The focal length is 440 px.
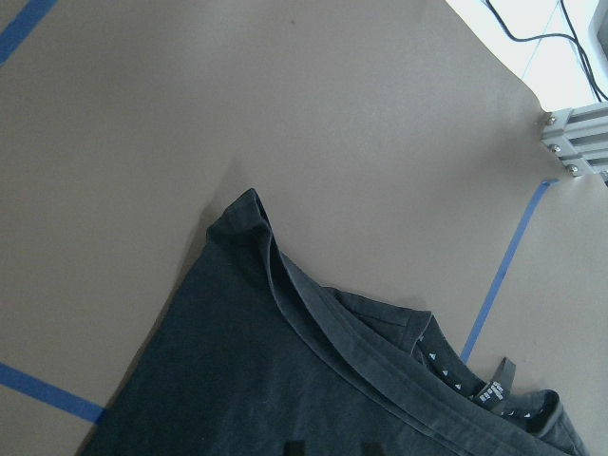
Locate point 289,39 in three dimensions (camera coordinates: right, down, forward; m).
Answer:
(-0.011, -0.135, 0.312)

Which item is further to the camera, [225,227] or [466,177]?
[466,177]

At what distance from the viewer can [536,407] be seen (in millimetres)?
421

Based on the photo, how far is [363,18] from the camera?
1.113ft

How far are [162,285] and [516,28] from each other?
0.55m

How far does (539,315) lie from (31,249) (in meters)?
0.42

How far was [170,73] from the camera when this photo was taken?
0.908 ft

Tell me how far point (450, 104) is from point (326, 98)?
12.1 cm

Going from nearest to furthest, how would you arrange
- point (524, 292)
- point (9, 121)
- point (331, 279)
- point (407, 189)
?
point (9, 121)
point (331, 279)
point (407, 189)
point (524, 292)

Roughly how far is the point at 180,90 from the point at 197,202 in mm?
71

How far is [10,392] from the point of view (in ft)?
0.79

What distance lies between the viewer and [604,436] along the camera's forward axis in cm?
47.0

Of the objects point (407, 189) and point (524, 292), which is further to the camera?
point (524, 292)

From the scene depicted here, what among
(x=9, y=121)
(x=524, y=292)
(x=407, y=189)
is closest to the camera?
(x=9, y=121)

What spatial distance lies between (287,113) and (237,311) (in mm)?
141

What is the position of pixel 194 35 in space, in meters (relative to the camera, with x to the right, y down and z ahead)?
(-0.071, -0.125, 0.283)

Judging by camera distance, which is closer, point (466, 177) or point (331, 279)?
point (331, 279)

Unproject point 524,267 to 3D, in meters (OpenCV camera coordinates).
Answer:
(0.207, 0.035, 0.415)

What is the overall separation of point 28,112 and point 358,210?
0.22 m

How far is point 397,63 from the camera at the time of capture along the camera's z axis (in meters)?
0.35

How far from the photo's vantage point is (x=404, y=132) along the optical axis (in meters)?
0.35

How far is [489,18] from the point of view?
1.791ft

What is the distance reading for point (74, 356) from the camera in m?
0.25
